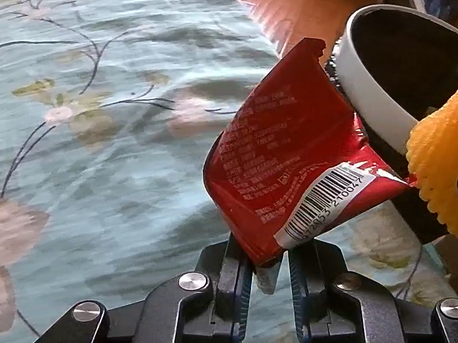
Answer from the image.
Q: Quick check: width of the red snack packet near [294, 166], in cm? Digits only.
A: 5.0
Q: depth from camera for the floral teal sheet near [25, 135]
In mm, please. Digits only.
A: 182
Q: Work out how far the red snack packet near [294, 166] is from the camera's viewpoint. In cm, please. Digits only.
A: 10.0
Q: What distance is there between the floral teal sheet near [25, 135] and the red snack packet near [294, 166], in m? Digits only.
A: 0.181
